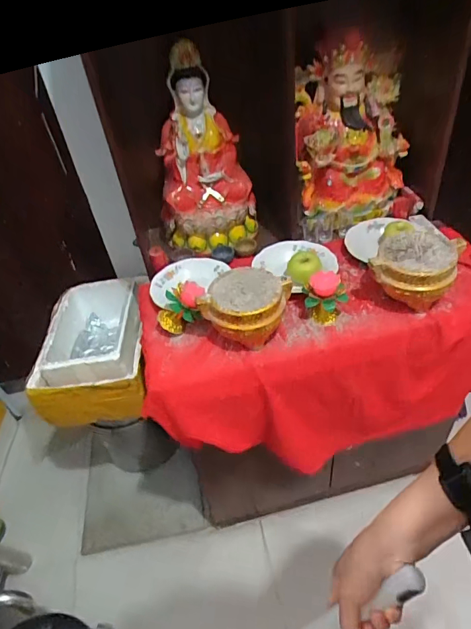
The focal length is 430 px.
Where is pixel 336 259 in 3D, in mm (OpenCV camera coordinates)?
(247, -134, 1057)

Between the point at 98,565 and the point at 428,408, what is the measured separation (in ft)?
3.85

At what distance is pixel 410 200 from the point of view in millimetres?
1170

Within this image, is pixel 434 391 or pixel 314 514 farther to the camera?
pixel 314 514

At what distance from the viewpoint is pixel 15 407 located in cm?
183.0

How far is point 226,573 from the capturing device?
1397mm

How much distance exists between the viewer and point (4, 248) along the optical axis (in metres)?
1.60

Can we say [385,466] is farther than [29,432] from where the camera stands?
No

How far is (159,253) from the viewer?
3.524ft

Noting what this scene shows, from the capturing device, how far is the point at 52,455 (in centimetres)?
157.7

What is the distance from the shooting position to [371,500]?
55.41 inches

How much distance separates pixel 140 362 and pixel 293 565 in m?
0.82

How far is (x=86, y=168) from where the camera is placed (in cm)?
128.8

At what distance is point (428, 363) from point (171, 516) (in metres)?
1.01

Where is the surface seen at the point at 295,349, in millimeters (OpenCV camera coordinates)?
(118, 70, 850)

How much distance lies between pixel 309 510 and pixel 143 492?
55.8 centimetres

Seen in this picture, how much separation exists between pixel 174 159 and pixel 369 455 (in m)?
1.01

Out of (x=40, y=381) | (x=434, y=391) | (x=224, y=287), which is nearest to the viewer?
(x=224, y=287)

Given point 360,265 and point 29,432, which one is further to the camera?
point 29,432

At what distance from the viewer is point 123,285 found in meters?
1.34

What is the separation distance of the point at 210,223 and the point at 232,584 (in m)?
1.14

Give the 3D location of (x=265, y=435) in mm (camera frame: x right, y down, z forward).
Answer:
(66, 264, 940)

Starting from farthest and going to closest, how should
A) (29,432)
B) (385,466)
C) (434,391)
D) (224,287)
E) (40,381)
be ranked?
(29,432), (385,466), (40,381), (434,391), (224,287)
